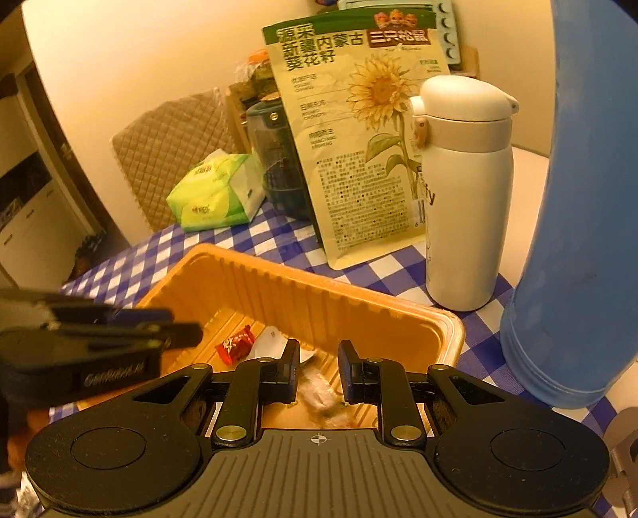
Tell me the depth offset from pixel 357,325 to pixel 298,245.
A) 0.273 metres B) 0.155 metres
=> B
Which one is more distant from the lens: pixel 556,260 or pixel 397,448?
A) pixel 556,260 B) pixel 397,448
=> A
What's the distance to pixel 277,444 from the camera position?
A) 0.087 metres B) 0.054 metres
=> B
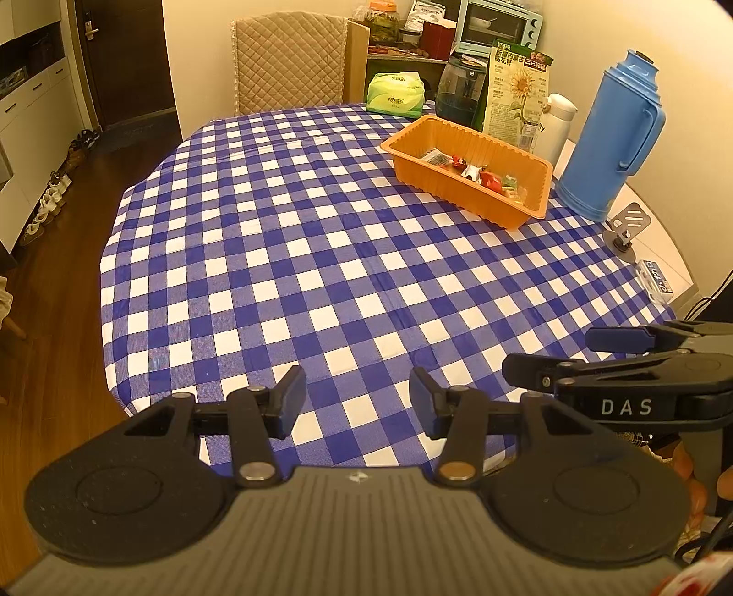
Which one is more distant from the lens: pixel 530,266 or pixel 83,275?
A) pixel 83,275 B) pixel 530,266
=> A
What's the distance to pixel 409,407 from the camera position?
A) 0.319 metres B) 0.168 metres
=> A
